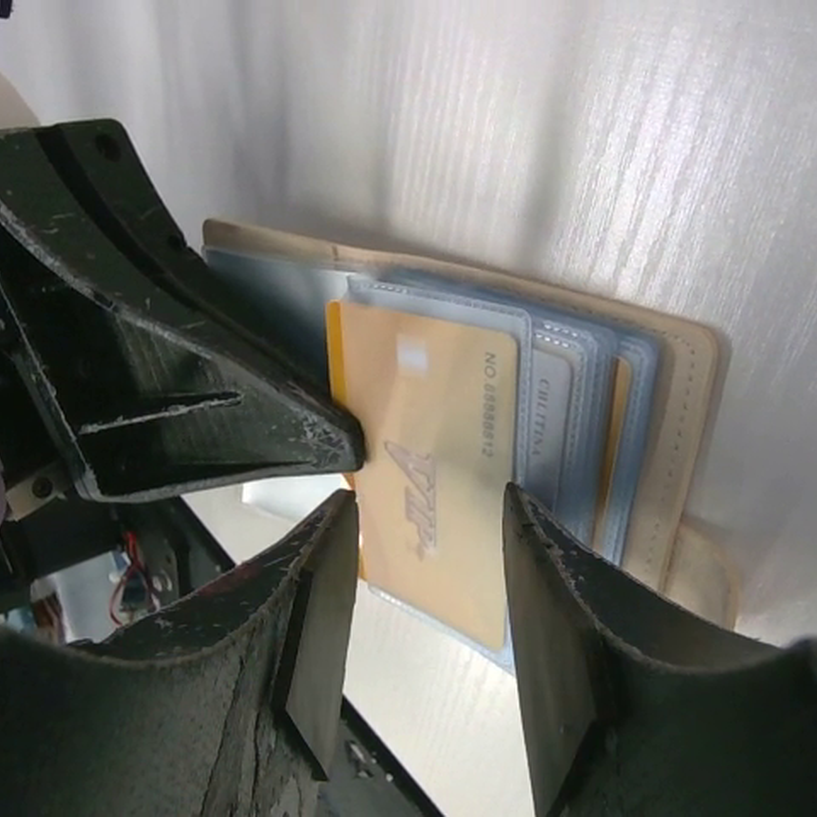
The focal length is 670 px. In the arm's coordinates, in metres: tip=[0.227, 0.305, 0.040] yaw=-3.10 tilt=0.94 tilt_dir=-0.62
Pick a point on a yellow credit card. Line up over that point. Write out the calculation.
Yellow credit card: at (428, 383)
Where the gripper would land: (479, 484)
Gap right in the image ~ -0.014 m
Gap up in the image ~ 0.023 m
Image right, in the arm's axes = (cos(yaw), sin(yaw)) = (cos(-3.10), sin(-3.10)) = (-0.999, -0.042)
Image up, in the arm's axes = (-sin(yaw), cos(yaw)) = (0.042, -0.999)
Move = gap right * image right + gap up * image up = -0.014 * (-0.999, -0.042) + 0.023 * (0.042, -0.999) = (0.015, -0.022) m
Goal = tip + move = (0.227, 0.305) + (0.015, -0.022) = (0.242, 0.283) m
Distance to move = sqrt(0.015**2 + (-0.022)**2) = 0.027 m
Lined up before moving (within 0.02 m)? 0.027 >= 0.02, so no
